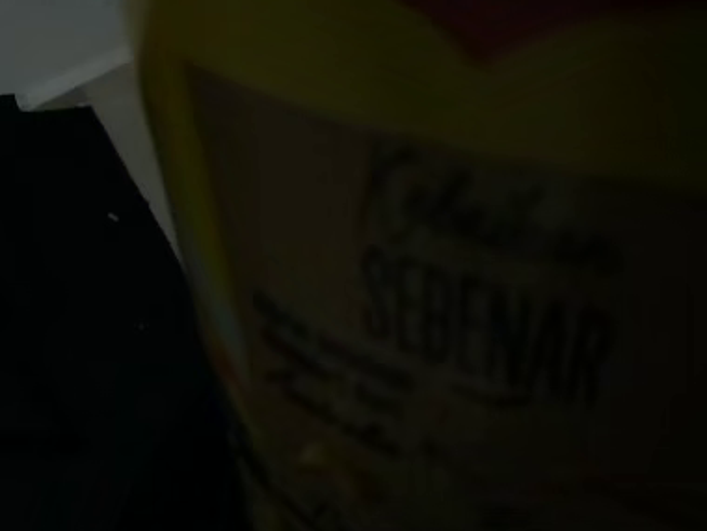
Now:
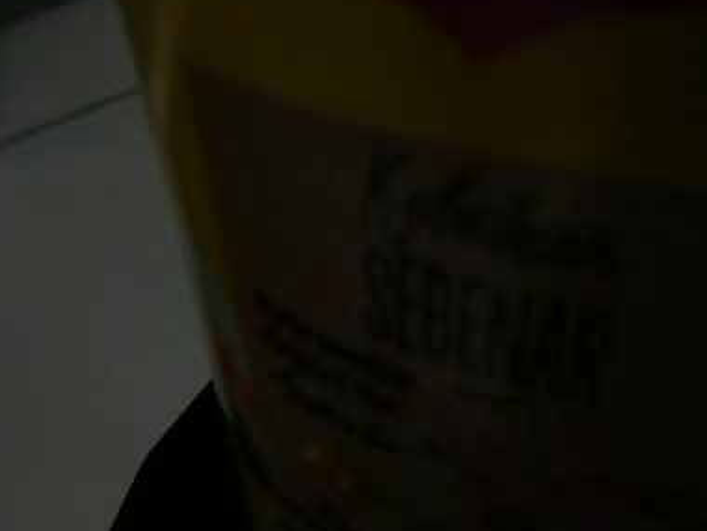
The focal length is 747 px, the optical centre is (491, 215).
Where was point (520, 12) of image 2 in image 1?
moved
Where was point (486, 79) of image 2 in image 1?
moved
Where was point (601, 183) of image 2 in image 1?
moved
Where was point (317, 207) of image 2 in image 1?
on the gripper
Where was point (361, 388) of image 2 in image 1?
on the gripper
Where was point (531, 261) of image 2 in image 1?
moved
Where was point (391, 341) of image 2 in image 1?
on the gripper
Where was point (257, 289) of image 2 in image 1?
on the gripper
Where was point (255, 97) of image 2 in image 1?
on the gripper
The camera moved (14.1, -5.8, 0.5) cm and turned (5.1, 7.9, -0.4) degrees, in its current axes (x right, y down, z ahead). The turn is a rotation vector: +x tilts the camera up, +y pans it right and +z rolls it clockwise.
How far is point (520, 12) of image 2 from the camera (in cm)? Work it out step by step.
In image 1: it moved, so can't triangulate
Depth ≈ 5.0 cm
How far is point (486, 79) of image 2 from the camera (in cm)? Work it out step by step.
In image 1: it moved, so can't triangulate
Depth ≈ 5.2 cm
